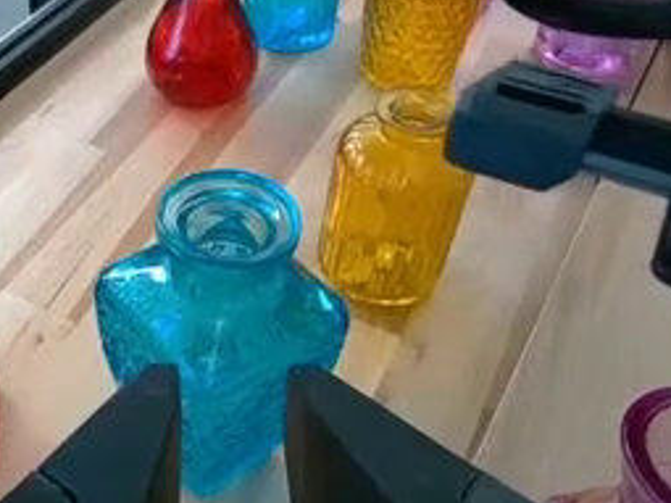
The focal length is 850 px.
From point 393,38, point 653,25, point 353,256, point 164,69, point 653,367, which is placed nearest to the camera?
point 653,25

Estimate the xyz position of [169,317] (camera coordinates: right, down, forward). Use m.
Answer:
(-0.054, 0.021, 0.272)

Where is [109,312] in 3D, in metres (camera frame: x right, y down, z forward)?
(-0.078, 0.021, 0.285)

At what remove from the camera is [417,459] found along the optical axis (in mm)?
80

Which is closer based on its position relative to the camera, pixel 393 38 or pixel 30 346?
pixel 30 346

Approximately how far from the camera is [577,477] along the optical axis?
1.046 feet

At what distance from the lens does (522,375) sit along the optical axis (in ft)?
1.142

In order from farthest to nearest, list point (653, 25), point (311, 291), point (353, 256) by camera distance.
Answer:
point (353, 256) → point (311, 291) → point (653, 25)

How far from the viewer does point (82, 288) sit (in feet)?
1.314

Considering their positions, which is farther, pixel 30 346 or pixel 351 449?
pixel 30 346

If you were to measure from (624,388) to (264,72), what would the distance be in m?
0.307

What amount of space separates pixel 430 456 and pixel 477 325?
1.140 ft

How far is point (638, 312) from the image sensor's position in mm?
382

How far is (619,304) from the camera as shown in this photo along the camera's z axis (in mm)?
383

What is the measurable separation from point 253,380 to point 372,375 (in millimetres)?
121

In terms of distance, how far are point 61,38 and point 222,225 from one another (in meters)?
0.339

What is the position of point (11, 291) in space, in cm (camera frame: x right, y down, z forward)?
(-15.7, 1.9, 39.3)

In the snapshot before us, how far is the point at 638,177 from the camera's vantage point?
0.740ft

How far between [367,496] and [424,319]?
348 millimetres

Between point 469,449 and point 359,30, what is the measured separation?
0.335m

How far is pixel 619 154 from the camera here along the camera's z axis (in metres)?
0.225

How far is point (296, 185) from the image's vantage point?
0.479 metres
